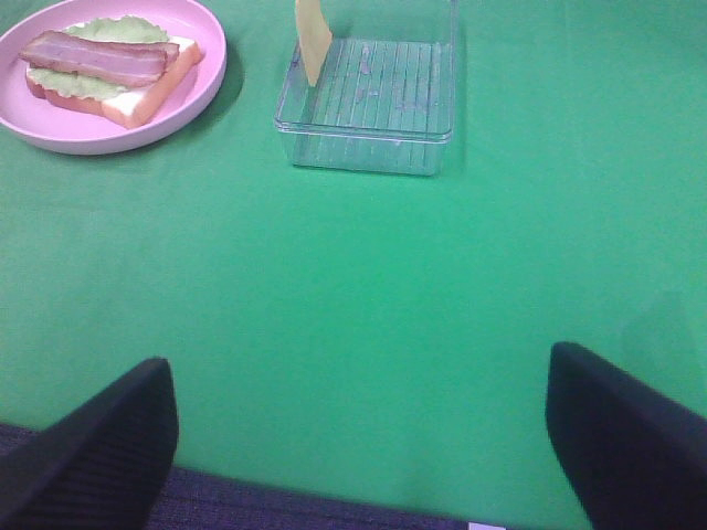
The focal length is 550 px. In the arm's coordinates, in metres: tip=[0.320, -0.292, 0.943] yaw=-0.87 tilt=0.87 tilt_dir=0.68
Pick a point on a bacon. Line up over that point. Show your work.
Bacon: at (130, 65)
Going straight down, the gripper lands at: (331, 488)
Error right in the image ≈ -0.176 m
Error up in the image ≈ 0.332 m
Image right, in the arm's axes = (cos(yaw), sin(yaw)) = (cos(-0.87), sin(-0.87)) = (0.645, -0.764)
Image up, in the arm's axes = (-sin(yaw), cos(yaw)) = (0.764, 0.645)
Move = error right * image right + error up * image up = -0.176 * (0.645, -0.764) + 0.332 * (0.764, 0.645) = (0.140, 0.349) m
Target = tip + move = (0.320, -0.292) + (0.140, 0.349) = (0.460, 0.057) m
Distance to move = sqrt(0.140^2 + 0.349^2) = 0.376 m
Already lined up (within 0.02 m)? 0.376 >= 0.02, so no
